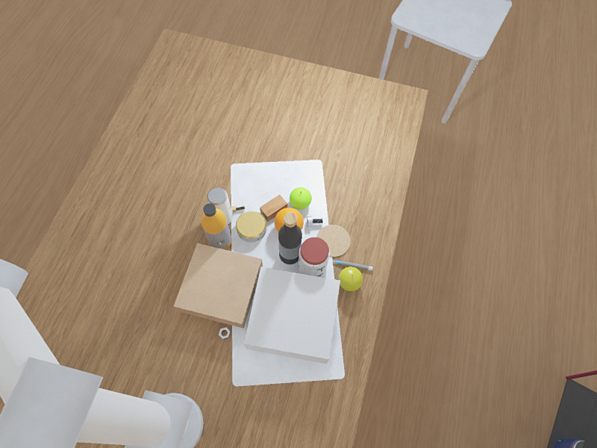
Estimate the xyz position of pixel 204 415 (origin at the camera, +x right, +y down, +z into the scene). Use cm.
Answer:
(-22.3, 45.5, 106.4)

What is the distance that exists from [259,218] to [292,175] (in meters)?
0.190

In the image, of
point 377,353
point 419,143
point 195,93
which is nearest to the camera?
point 195,93

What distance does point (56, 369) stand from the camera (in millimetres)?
612

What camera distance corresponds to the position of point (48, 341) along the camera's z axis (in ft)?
3.699

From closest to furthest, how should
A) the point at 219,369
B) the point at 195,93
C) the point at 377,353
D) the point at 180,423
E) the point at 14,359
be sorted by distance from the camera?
the point at 14,359, the point at 180,423, the point at 219,369, the point at 195,93, the point at 377,353

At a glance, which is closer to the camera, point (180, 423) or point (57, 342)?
point (180, 423)

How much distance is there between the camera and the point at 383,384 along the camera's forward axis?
5.784 feet

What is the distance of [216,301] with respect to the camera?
1.128 metres

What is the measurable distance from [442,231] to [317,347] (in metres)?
1.192

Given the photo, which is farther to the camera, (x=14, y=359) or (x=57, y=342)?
(x=57, y=342)

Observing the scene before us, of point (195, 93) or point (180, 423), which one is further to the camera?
point (195, 93)

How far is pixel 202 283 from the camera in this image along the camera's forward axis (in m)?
1.147

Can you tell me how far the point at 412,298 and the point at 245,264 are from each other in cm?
99.2

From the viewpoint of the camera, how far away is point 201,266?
1.166 metres

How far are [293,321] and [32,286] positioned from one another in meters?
0.704

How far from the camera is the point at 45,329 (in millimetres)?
1140

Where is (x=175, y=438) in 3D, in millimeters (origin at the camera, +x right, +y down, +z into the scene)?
(-249, 435, 908)

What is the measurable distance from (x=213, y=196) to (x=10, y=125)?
1.682 meters

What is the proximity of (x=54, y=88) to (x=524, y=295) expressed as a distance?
250.6cm

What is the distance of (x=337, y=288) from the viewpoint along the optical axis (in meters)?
1.125

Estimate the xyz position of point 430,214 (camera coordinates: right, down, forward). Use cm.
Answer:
(61.6, -4.3, 208.3)

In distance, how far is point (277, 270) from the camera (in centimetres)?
114.1
